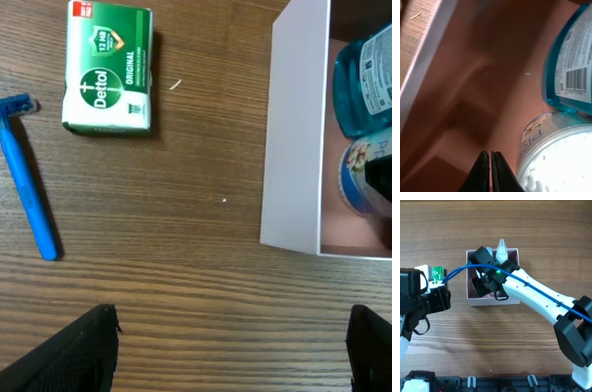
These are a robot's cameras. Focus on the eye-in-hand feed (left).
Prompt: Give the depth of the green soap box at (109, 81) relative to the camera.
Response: approximately 245 mm

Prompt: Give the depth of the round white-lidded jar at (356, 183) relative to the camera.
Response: approximately 267 mm

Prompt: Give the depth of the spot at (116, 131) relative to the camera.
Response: approximately 254 mm

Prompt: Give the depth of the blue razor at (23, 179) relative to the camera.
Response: approximately 243 mm

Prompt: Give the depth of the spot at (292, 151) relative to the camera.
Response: approximately 235 mm

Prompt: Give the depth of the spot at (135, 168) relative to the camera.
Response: approximately 272 mm

